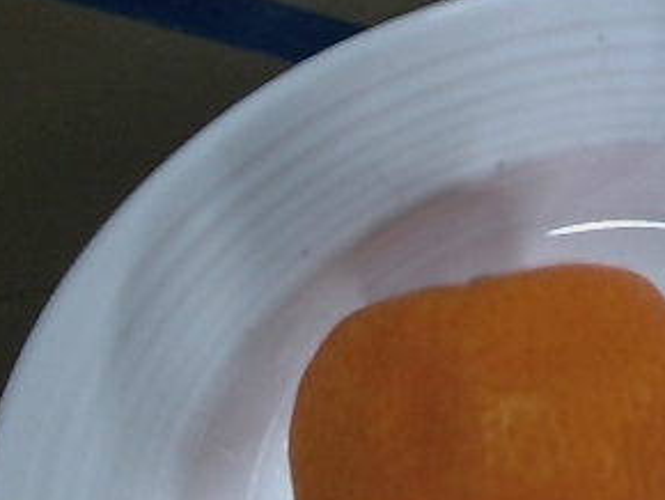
Q1. The point at (35, 352): less than 30 cm from camera? Write 1 for yes and 0 for no.
A1. 1

Q2. How far off is the point at (147, 136) from whoever took this picture? A rough figure will do.
A2. 19 cm

Q3. For this image, is the camera closer to the point at (624, 223) or not, when compared with the point at (356, 47)? Write 1 for yes and 0 for no.
A3. 0

Q4. Guess how far the point at (143, 141) is from the lens. A rough figure will do.
A4. 19 cm

Q5. The point at (459, 216) is how far from the camera? A rough figure will do.
A5. 18 cm

Q6. Guess how far the point at (244, 141) is from the lens. A rough figure will do.
A6. 16 cm

Q7. What's the distance between the point at (35, 352) and the point at (147, 136)? A rough figure will do.
A7. 4 cm

